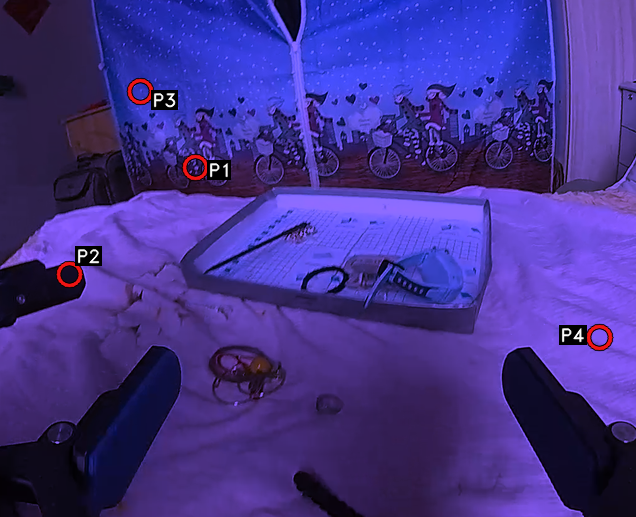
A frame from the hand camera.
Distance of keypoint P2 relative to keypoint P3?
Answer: Somewhere around 127.3 cm.
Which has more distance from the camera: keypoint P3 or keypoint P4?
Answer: Keypoint P3 sits farther back.
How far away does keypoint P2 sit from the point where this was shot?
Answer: Estimated at 16.4 cm.
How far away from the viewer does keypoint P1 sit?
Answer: Roughly 126.1 cm.
